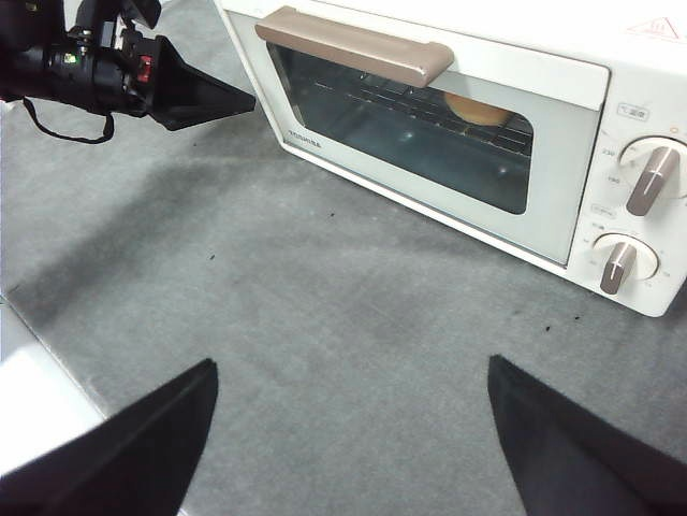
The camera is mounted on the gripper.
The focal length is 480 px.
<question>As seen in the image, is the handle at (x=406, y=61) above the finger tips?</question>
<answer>yes</answer>
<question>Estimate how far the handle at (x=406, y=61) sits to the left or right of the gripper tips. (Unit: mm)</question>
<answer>right 29 mm</answer>
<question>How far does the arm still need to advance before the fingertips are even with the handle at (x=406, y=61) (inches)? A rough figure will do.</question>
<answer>7 in</answer>
